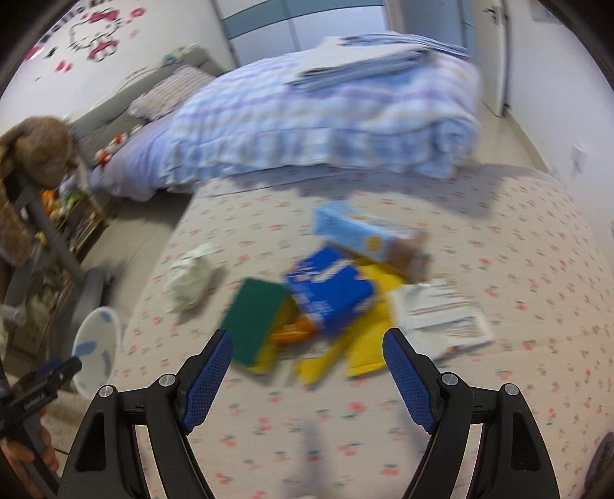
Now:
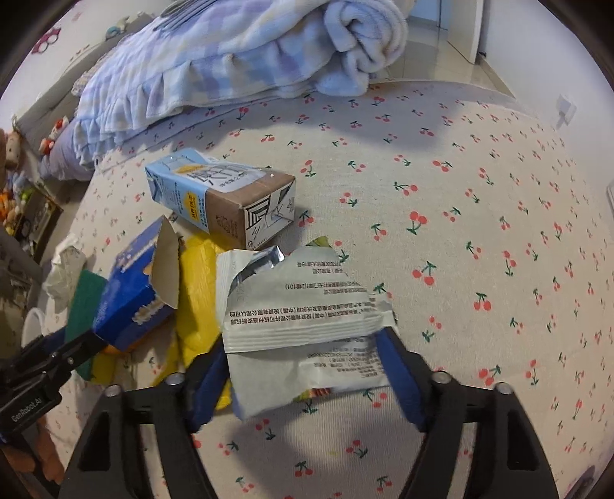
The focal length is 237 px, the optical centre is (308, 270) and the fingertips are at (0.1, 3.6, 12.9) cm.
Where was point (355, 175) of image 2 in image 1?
[448, 234]
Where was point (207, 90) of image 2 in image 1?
[345, 155]
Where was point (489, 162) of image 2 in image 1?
[521, 225]
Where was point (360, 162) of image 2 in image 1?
[449, 226]
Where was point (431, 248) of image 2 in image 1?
[492, 278]
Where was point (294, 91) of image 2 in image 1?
[402, 169]
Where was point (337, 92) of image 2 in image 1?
[431, 174]
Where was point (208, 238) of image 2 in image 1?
[373, 264]
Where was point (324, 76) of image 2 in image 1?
[424, 163]
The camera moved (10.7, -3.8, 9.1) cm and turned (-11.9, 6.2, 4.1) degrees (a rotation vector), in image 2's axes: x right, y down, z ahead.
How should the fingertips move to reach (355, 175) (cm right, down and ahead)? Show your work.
Match in image 1: (448, 234)
Lens distortion: too large to triangulate
Estimated depth ≈ 16.6 cm
Right of the camera ≈ 3.5 cm
Down from the camera ≈ -7.2 cm
From the fingertips = (right, down, depth) - fingertips = (3.5, -7.2, 16.6) - (0.1, 3.6, 12.9) = (3.4, -10.8, 3.7) cm
Between the fingers? no
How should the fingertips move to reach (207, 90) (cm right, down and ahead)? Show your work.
Match in image 1: (345, 155)
Lens distortion: too large to triangulate
Estimated depth ≈ 17.1 cm
Right of the camera ≈ -10.2 cm
Down from the camera ≈ -18.2 cm
From the fingertips = (right, down, depth) - fingertips = (-10.2, -18.2, 17.1) - (0.1, 3.6, 12.9) = (-10.3, -21.8, 4.2) cm
Between the fingers? no
